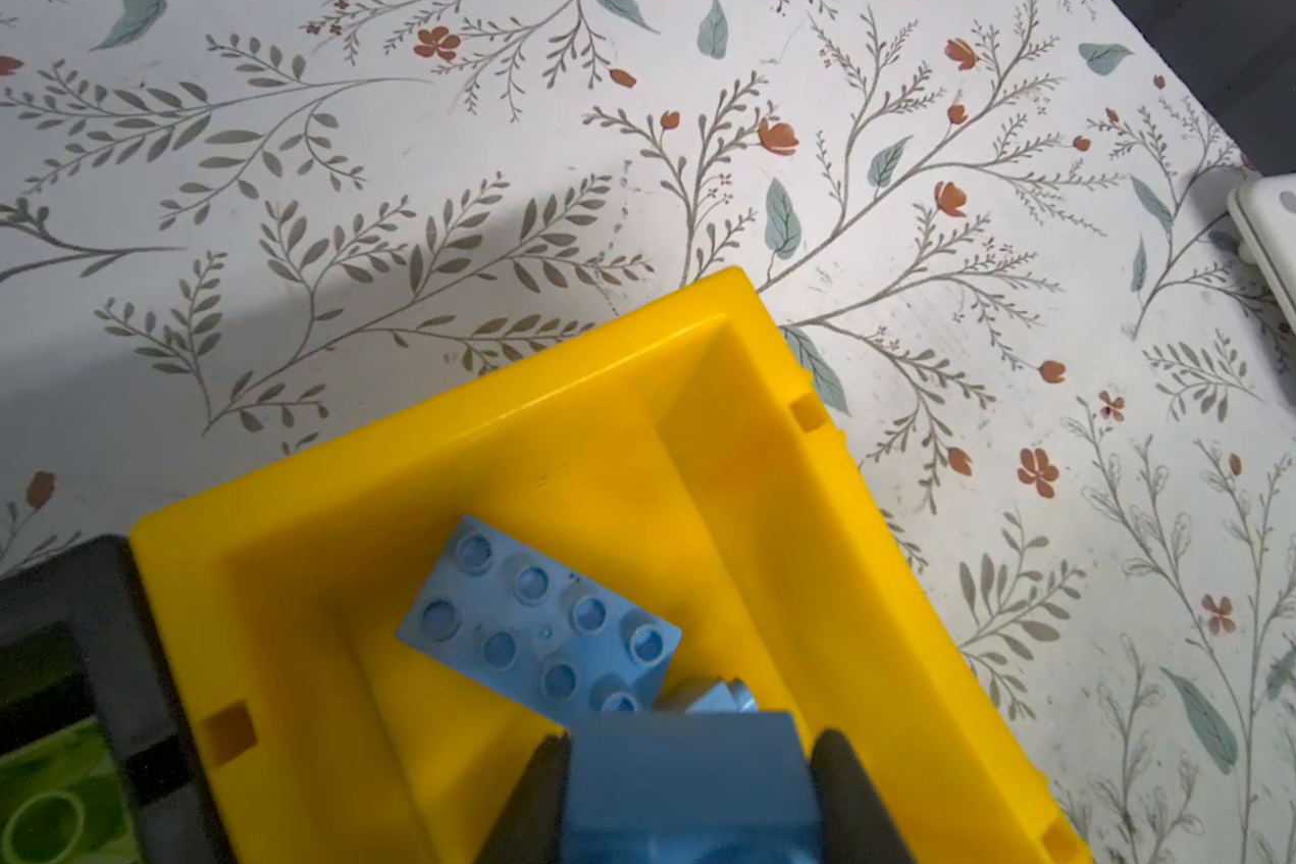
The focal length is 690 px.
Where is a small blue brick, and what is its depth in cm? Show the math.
Position in the image: (532, 628)
Endpoints: (430, 575), (657, 696)
Size in pixels = √((657 - 430)² + (696 - 575)²) = 257 px
Physical size ≈ 6.0 cm
Distance from the camera = focal length · physical size / size in pixels = 690 · 6.0 / 257 = 16.1 cm
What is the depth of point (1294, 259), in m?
0.272
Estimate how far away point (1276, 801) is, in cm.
22.5
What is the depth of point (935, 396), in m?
0.243
